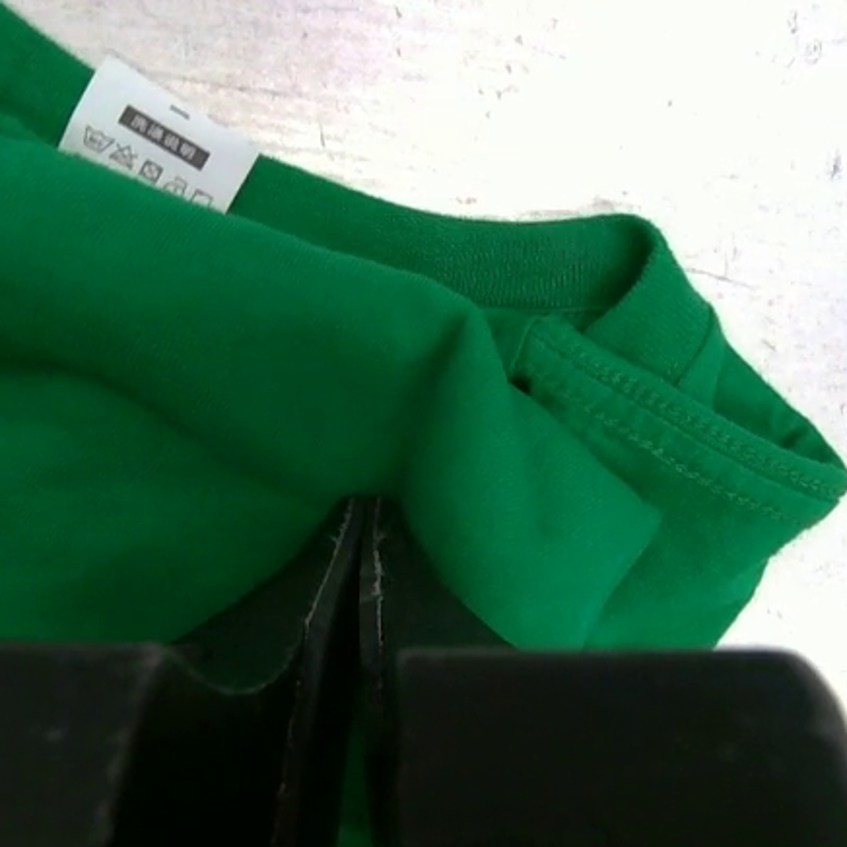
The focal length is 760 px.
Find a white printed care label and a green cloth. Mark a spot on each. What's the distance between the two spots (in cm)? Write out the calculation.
White printed care label: at (129, 123), depth ≈ 13.0 cm
Green cloth: at (115, 389), depth ≈ 12.6 cm
Offset across the image ≈ 4.6 cm
Depth offset = 13.0 − 12.6 = 0.4 cm
Distance = √(offset across the image² + depth offset²) = √(4.6² + 0.4²) = 4.6 cm
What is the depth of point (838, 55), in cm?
15.0
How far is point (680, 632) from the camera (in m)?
0.146
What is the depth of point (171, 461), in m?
0.133
